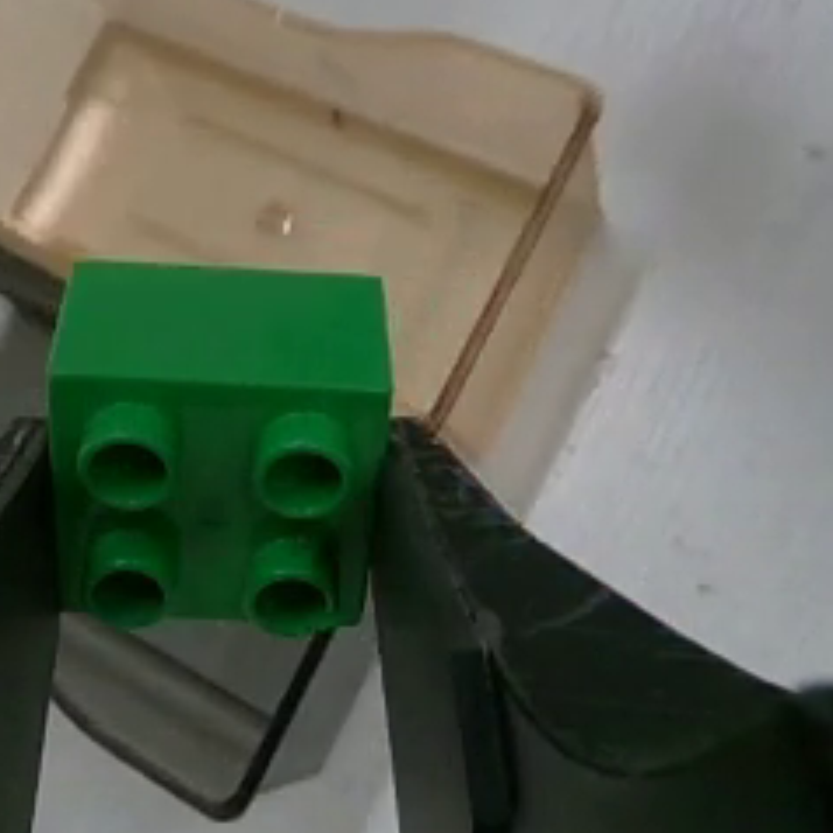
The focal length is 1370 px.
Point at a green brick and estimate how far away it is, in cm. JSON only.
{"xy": [222, 397], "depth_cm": 12.1}
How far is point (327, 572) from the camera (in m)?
0.13
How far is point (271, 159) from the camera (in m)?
0.36
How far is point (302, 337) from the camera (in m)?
0.13
